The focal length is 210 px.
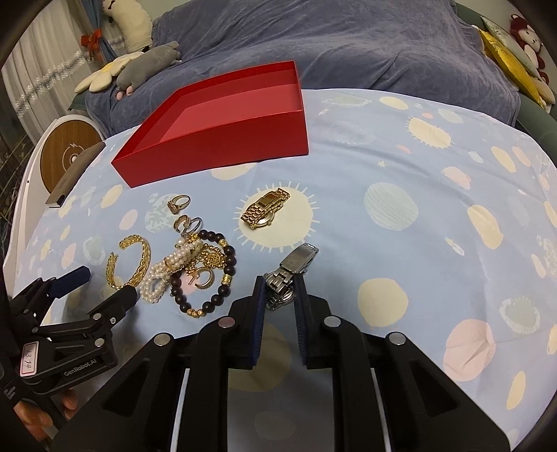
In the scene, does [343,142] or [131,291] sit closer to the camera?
[131,291]

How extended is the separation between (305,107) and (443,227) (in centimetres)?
23.1

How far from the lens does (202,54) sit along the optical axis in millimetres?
844

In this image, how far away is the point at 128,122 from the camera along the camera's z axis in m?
0.81

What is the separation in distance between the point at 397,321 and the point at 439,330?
3.3 centimetres

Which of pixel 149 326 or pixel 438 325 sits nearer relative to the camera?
pixel 438 325

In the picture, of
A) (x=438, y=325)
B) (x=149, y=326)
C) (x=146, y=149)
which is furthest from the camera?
(x=146, y=149)

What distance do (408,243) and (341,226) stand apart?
0.05 meters

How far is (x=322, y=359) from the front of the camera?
0.07m

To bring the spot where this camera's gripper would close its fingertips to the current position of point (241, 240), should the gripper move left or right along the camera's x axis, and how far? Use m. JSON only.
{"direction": "left", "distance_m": 0.030}

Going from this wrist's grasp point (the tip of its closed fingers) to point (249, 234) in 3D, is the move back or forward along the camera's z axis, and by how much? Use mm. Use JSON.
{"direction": "forward", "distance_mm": 35}

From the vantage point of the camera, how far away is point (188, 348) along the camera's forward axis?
67 millimetres

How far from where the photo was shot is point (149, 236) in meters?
0.18

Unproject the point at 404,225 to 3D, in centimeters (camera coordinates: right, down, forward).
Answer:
(9.6, -0.1, 14.4)

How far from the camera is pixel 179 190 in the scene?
212 mm

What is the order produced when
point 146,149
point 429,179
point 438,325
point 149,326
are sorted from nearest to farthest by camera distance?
point 438,325
point 149,326
point 429,179
point 146,149

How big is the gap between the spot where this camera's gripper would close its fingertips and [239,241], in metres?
0.05

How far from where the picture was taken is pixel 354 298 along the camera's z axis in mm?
123

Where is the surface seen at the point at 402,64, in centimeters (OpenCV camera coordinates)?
(43.6, -56.5, 49.4)

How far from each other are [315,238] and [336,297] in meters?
0.04

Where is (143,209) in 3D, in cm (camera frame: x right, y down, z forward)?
(-15.1, -1.8, 20.7)

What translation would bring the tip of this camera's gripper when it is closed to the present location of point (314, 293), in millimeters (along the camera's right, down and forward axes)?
(21, 6, 0)

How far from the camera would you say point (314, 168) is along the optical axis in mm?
192

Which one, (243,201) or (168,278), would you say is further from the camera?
(243,201)

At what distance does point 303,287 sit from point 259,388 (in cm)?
6.8

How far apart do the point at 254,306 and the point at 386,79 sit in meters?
0.81

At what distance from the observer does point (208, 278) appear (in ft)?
0.49
